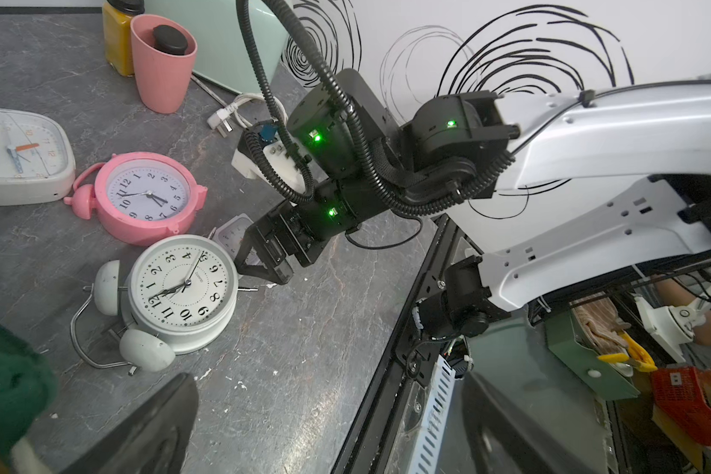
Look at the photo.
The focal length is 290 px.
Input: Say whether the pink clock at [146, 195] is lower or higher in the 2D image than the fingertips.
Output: higher
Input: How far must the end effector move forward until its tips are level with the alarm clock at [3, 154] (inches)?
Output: 8.8in
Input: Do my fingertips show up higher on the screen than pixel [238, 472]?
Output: yes
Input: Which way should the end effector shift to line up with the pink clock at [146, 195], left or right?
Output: left
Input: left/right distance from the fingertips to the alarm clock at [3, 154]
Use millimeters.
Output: 327mm left
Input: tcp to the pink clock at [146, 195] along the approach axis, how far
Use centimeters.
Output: 25.9cm
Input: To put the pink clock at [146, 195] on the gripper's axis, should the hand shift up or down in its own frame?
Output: down
